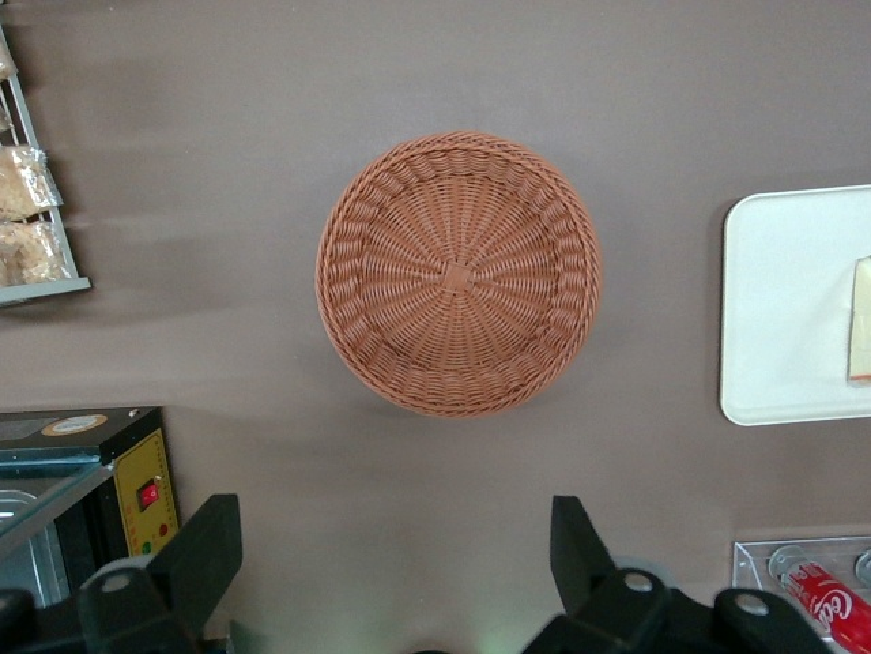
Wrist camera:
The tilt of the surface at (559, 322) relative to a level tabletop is 56 deg.
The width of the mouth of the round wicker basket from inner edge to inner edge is 272 mm.
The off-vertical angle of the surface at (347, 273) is 37 deg.
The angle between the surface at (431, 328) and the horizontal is 1 deg.
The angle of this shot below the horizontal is 79 deg.
